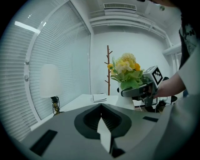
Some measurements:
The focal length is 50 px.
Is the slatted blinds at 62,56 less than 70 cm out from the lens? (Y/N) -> Y
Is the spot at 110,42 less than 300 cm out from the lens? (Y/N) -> Y
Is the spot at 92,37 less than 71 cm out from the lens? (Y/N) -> N
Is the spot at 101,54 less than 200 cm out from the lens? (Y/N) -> Y
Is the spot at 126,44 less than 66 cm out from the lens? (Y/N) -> N
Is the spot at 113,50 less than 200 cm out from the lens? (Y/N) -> Y
